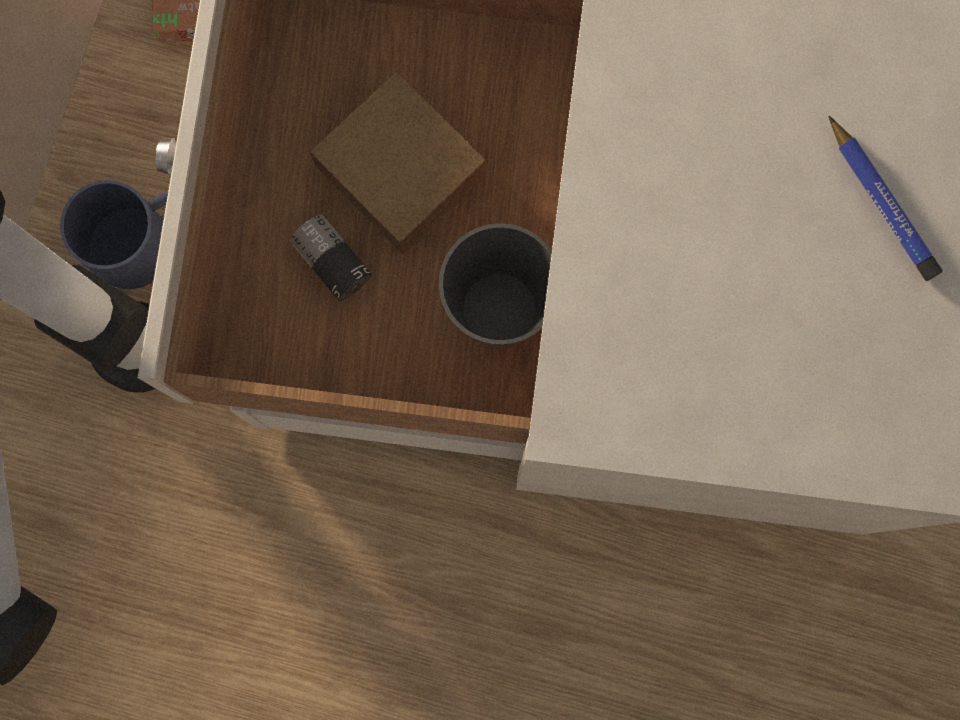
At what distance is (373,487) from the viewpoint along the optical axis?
1.309 m

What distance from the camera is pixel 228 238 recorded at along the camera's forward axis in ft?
3.804

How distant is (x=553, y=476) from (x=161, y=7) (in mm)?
591

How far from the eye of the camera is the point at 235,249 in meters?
1.163

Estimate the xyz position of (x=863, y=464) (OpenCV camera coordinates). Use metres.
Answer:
(0.256, 0.070, 0.983)

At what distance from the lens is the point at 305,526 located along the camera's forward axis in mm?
1304

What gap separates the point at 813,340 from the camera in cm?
99.6

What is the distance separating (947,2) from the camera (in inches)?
40.58

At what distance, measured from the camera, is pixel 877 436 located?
986 millimetres

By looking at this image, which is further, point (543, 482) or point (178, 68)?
point (178, 68)

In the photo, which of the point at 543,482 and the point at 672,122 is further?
the point at 543,482

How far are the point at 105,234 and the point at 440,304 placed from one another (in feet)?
1.205

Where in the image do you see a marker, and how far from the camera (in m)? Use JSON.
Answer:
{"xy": [886, 203], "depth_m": 0.996}

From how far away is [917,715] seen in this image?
1278 mm

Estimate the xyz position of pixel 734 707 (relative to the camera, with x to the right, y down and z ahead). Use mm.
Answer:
(221, 302, 1279)

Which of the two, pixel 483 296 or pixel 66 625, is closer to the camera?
pixel 483 296

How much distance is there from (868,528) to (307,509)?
1.582 feet

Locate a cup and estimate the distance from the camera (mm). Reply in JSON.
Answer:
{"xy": [496, 284], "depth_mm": 1154}

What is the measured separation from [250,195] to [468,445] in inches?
10.63
